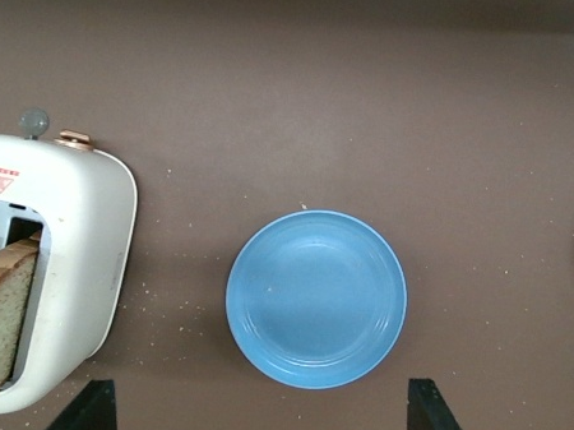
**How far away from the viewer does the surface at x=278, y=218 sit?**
Looks like 22.1 inches.

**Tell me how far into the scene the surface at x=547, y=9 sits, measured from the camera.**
Maybe 22.3 inches.

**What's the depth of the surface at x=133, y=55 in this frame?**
About 21.3 inches.

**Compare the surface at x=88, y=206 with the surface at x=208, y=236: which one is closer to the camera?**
The surface at x=88, y=206 is closer to the camera.

